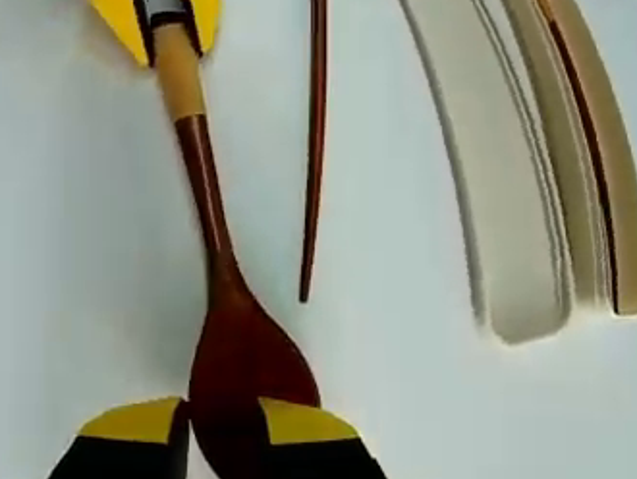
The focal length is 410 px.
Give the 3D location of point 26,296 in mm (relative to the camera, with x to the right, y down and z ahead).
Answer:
(-98, 21, 112)

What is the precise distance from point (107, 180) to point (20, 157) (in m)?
0.04

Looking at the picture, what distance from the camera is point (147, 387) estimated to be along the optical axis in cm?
11.7

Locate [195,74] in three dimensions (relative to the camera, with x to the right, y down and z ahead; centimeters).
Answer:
(-4.3, -6.1, 13.7)

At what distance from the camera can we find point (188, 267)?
0.13 m

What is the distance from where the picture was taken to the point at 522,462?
146mm

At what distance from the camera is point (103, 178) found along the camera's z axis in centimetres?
12.7

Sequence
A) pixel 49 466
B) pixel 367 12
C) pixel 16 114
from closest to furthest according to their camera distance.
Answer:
1. pixel 49 466
2. pixel 16 114
3. pixel 367 12

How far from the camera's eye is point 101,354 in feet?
0.38

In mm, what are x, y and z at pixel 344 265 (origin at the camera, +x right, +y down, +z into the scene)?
(9, 9, 142)

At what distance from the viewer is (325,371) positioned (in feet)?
0.44

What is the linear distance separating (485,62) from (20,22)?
228mm

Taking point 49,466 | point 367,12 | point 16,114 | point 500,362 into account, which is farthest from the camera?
point 367,12

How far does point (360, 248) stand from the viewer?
0.476ft

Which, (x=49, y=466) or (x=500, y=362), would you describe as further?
(x=500, y=362)

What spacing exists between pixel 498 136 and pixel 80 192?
17.8cm

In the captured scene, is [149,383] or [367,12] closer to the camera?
[149,383]

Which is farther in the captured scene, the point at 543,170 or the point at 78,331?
the point at 543,170

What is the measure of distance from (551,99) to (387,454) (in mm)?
179

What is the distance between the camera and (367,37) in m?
0.17

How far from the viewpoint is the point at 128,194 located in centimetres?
12.9

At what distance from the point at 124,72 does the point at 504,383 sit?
0.652 feet

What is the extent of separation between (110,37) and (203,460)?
0.553 ft
